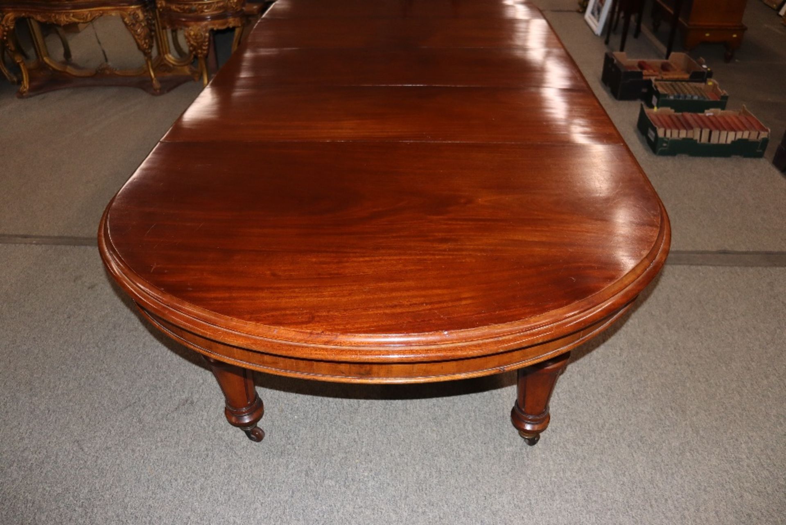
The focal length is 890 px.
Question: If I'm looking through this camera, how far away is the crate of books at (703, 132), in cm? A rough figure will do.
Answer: 353 centimeters.

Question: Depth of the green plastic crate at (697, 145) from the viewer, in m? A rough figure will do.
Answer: Maybe 3.55 meters.

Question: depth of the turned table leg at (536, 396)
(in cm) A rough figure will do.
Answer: Looks like 236 centimeters.

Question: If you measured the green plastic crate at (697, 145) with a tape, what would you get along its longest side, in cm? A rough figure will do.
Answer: Estimated 52 centimeters.

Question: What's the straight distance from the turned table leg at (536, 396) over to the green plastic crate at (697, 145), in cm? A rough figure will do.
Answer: Roughly 168 centimeters.

